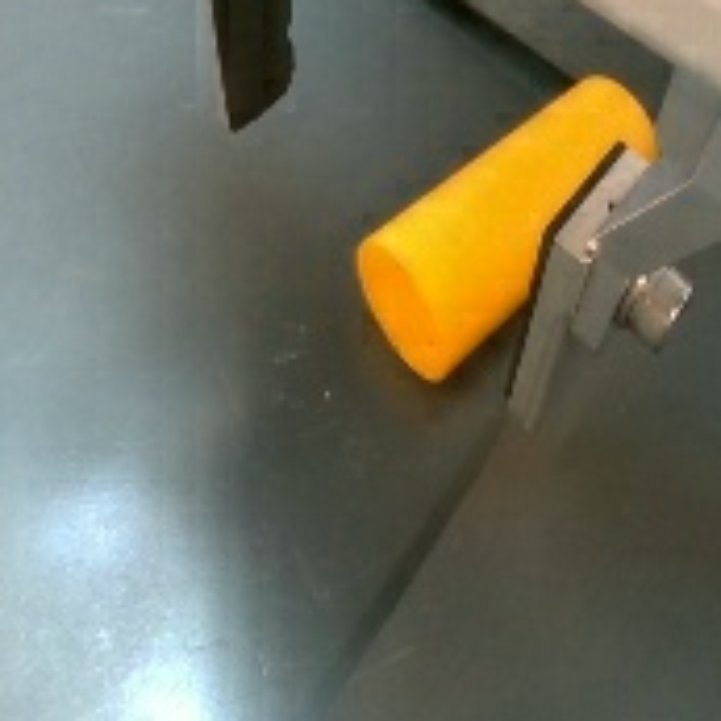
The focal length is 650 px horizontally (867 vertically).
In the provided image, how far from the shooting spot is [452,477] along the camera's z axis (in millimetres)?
164

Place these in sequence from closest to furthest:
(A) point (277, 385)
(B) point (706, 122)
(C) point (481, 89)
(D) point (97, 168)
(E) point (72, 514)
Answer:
(B) point (706, 122)
(E) point (72, 514)
(A) point (277, 385)
(D) point (97, 168)
(C) point (481, 89)

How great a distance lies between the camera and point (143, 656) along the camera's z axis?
0.136 meters

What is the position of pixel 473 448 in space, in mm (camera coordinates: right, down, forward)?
(29, 17, 168)

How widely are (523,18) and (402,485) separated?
0.483 feet

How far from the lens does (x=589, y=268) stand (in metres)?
0.107

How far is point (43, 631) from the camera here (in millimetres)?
136

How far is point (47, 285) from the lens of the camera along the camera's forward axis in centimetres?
17.5

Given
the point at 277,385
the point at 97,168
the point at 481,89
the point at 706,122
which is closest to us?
the point at 706,122

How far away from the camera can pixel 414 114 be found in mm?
224

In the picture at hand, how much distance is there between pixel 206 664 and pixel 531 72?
19.0cm

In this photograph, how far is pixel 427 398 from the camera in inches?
6.84

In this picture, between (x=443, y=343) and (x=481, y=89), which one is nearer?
(x=443, y=343)

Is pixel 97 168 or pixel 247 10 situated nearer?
pixel 247 10

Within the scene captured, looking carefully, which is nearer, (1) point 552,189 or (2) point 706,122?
(2) point 706,122

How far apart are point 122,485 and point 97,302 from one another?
4.3 centimetres

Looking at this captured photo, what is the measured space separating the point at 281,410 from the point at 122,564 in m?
0.047

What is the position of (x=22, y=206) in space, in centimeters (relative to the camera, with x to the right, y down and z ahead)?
(-9.8, -3.4, 18.5)

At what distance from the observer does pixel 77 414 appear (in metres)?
0.159

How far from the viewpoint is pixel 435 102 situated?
228 millimetres

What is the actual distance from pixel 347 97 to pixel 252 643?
0.143 metres

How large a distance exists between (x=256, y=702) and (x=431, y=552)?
1.71 inches

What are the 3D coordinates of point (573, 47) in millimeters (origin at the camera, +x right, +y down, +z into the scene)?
(75, -83, 229)
